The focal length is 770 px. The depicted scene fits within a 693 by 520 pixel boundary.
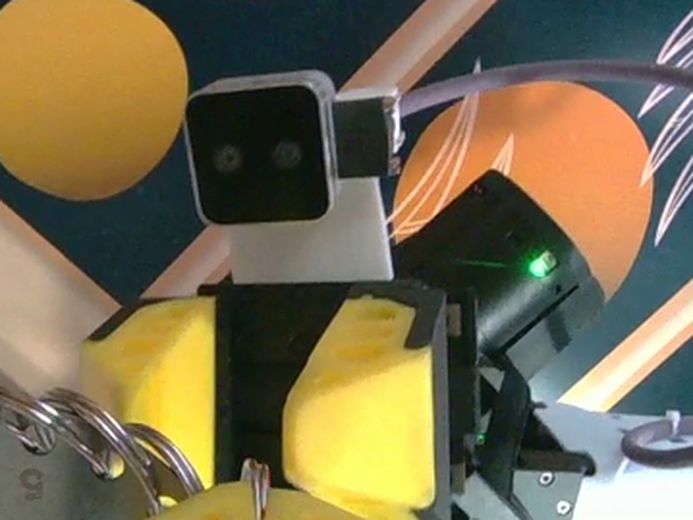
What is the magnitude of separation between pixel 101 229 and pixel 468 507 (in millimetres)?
447

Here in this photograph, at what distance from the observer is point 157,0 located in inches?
23.66

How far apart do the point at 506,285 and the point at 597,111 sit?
0.44 m

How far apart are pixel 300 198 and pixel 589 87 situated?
0.51m

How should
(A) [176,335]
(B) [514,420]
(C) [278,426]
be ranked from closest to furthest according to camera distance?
(A) [176,335]
(C) [278,426]
(B) [514,420]

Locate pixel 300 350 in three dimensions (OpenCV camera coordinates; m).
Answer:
(-0.014, 0.027, 0.227)

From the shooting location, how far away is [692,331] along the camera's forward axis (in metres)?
0.75

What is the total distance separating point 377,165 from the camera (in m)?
0.23

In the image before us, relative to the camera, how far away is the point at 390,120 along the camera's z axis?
0.737 feet

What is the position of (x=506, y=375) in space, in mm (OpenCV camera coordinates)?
(63, 46, 316)

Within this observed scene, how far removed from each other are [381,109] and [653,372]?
614 mm

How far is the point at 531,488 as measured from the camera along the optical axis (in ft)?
1.04

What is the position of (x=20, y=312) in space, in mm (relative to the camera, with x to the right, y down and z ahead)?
(-290, 47, 649)

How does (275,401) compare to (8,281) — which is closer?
(275,401)

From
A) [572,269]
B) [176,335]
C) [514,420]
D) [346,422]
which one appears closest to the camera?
[346,422]

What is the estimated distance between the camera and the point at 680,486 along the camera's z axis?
0.35 m

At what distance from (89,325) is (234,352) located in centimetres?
47.7

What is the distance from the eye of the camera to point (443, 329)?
0.613ft

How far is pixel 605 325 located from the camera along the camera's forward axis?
2.406ft

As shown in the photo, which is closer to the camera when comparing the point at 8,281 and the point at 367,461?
the point at 367,461

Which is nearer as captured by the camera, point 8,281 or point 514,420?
point 514,420

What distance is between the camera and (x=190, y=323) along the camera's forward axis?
0.19 metres

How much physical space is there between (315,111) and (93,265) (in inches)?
19.04
